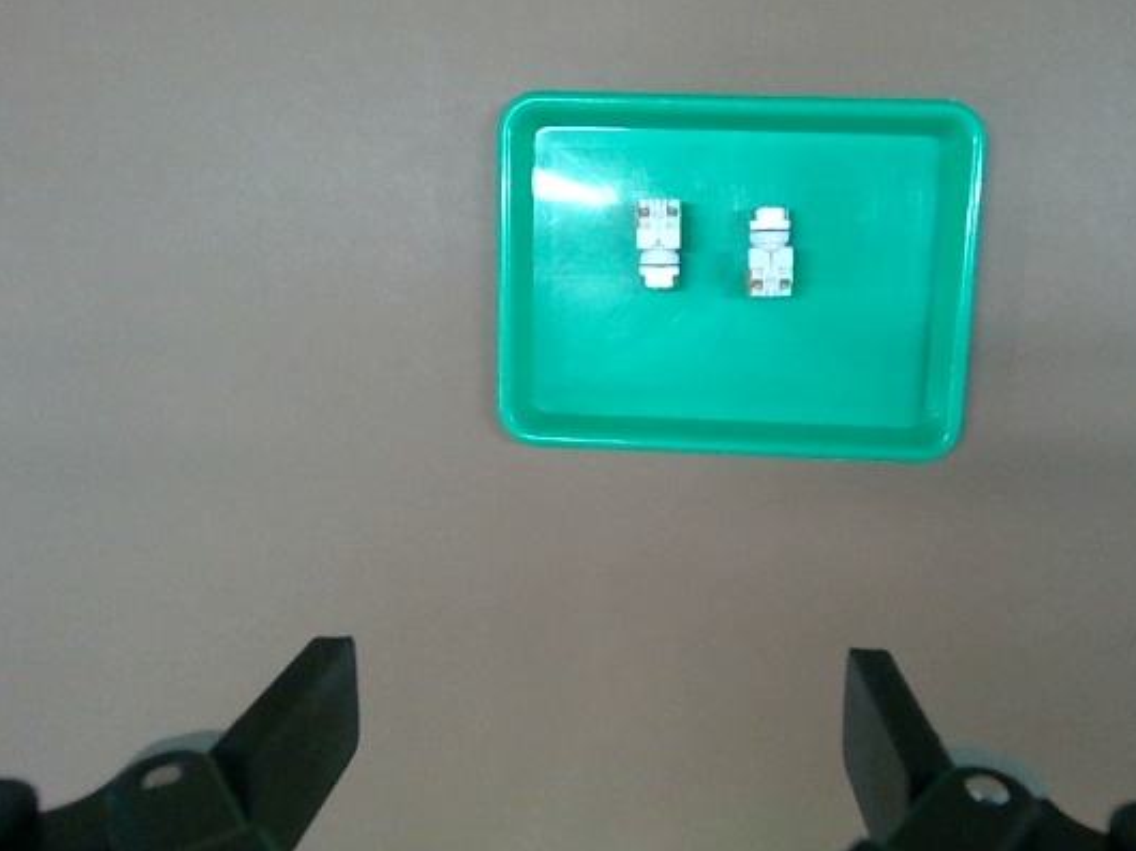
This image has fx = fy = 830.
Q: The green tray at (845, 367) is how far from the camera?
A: 618 millimetres or so.
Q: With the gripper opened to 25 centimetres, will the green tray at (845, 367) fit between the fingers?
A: No
